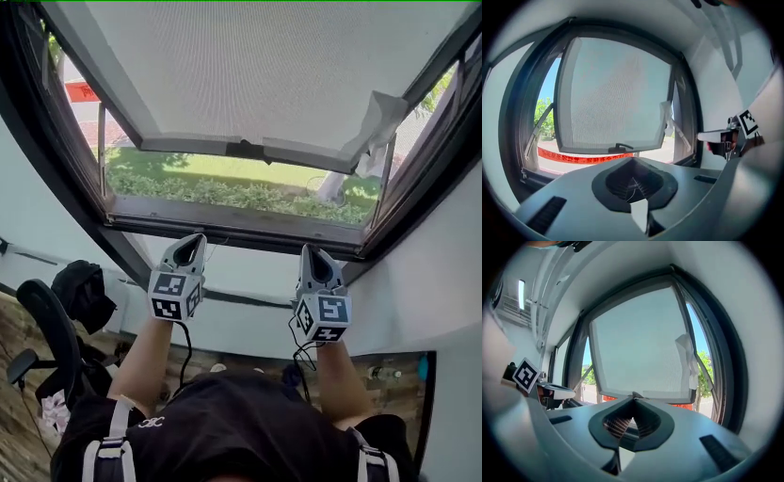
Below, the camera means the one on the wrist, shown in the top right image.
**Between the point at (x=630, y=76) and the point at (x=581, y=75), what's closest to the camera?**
The point at (x=581, y=75)

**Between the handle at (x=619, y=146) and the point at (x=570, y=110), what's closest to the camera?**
The point at (x=570, y=110)

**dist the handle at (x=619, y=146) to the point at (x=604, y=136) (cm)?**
Around 13.3 cm

